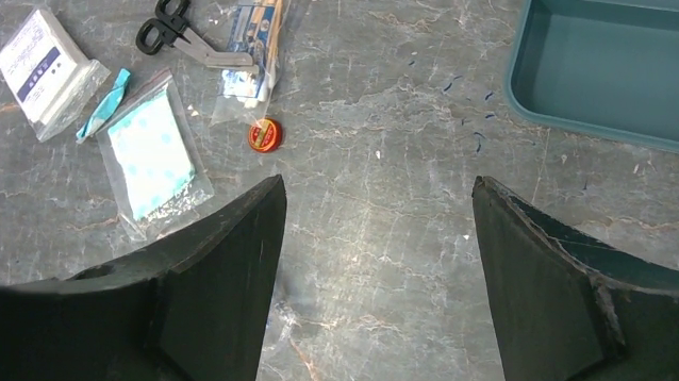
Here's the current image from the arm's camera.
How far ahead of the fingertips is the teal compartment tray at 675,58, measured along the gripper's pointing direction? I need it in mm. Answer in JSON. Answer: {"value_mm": 123}
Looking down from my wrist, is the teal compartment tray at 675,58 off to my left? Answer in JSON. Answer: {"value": false}
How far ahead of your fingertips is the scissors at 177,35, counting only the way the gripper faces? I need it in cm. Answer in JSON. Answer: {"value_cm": 22.5}
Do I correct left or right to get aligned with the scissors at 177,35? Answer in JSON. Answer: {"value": "left"}
